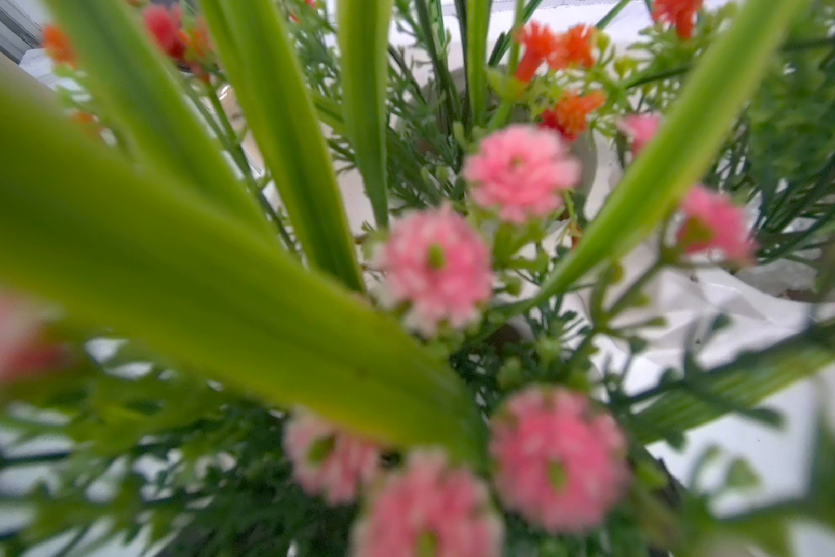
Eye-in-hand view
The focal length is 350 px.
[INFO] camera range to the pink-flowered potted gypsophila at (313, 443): 55 mm
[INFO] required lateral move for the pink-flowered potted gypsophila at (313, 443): Left
